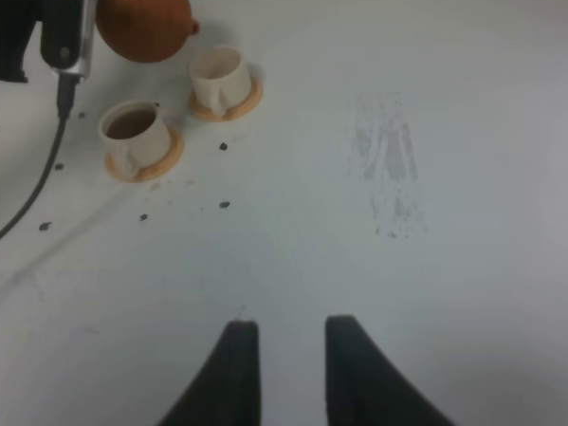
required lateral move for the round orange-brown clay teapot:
Left
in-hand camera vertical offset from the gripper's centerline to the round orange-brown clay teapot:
Up by 38 millimeters
